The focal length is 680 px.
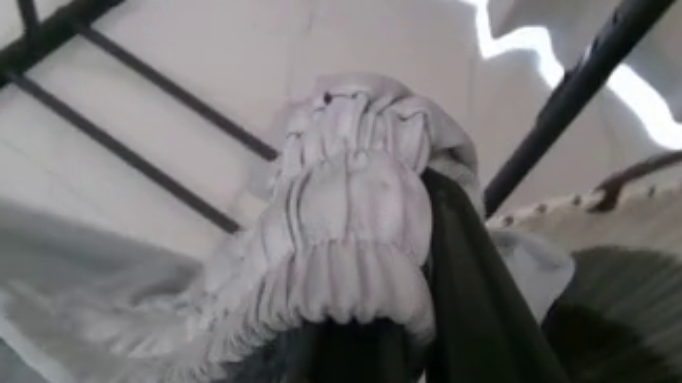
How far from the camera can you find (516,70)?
1353 mm

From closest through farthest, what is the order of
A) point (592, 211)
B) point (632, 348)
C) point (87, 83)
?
point (592, 211), point (632, 348), point (87, 83)

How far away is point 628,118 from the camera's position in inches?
53.11

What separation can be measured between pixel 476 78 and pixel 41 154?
78.7cm

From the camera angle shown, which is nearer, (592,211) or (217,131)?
(592,211)

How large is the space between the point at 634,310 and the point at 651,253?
4.89 inches

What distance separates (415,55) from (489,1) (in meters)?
0.205

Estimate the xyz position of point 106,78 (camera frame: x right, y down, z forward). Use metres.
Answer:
(-0.383, -0.185, 1.120)

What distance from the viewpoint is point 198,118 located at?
111.8 centimetres

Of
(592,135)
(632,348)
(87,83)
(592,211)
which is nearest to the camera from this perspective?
(592,211)

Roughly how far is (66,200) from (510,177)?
643 mm

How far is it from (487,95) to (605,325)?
548 millimetres

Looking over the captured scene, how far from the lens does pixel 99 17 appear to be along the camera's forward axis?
1.188 meters

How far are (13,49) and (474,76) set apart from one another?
2.652 ft

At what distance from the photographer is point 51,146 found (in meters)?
1.033

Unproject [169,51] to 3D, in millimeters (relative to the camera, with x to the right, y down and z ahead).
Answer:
(-294, -241, 1177)

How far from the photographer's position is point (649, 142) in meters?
1.332

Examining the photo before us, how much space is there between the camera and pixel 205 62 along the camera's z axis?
118.2 cm

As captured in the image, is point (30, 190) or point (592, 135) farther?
point (592, 135)

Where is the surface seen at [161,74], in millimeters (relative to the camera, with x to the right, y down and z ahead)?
(-298, -195, 1140)

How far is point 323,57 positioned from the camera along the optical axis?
125.0 centimetres

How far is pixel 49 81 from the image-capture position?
3.592 feet
